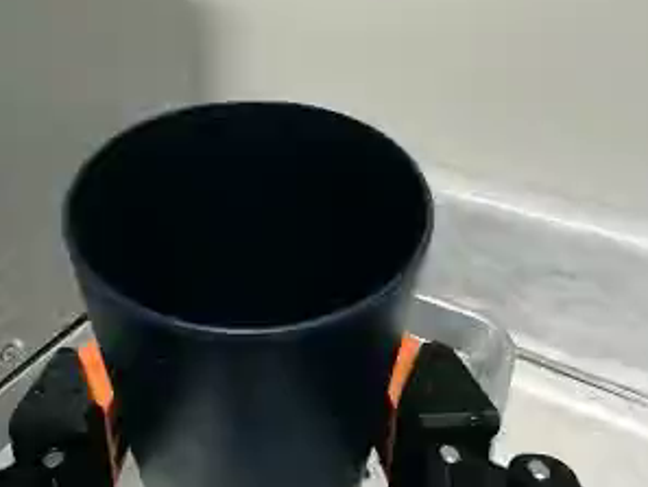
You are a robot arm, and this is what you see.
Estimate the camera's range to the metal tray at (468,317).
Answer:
0.349 metres
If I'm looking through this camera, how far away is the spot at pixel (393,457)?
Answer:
0.138 metres
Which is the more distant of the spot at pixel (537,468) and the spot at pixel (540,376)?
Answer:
the spot at pixel (540,376)
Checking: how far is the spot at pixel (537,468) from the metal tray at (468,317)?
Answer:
0.224 metres
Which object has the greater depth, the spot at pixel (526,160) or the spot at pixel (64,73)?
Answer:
the spot at pixel (526,160)
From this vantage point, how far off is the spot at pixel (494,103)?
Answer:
0.339 metres
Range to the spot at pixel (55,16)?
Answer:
0.220 metres
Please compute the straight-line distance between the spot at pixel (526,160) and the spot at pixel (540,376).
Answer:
0.136 metres
